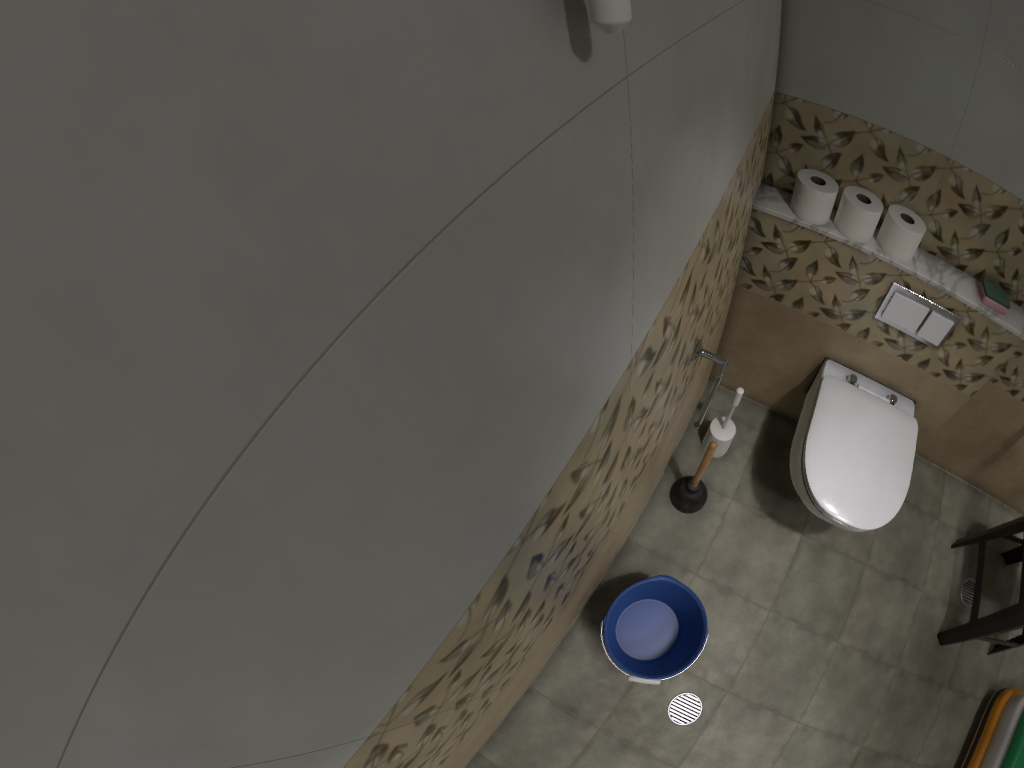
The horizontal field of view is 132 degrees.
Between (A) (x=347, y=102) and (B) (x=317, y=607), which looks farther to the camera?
(B) (x=317, y=607)

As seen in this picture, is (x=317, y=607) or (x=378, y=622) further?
(x=378, y=622)

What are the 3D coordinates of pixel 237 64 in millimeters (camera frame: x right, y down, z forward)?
(-62, -72, 69)

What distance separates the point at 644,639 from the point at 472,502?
126.1cm

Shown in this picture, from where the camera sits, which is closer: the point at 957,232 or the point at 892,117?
the point at 892,117

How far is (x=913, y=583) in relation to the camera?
1016 mm

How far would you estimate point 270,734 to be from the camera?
17.1 cm

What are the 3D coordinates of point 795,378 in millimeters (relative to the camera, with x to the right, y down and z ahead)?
(973, -19, 1315)

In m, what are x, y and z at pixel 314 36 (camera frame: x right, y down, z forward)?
(-0.049, -0.086, 0.079)

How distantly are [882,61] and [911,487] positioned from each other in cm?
148.2

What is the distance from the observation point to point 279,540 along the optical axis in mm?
141

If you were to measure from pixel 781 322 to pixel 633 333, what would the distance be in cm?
105.7

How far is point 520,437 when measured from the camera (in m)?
0.29

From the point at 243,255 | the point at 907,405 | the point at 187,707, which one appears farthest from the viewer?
the point at 907,405

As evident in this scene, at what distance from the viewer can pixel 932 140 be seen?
0.57 metres

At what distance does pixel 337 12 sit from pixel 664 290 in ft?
1.42

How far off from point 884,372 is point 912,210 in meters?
0.52

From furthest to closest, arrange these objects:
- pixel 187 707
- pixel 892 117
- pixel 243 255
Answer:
pixel 892 117, pixel 187 707, pixel 243 255

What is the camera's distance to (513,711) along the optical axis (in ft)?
3.76

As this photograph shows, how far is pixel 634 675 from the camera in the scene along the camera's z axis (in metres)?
0.94

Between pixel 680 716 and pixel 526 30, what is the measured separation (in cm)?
156.7

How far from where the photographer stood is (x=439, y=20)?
0.10m

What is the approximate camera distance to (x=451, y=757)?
730 mm
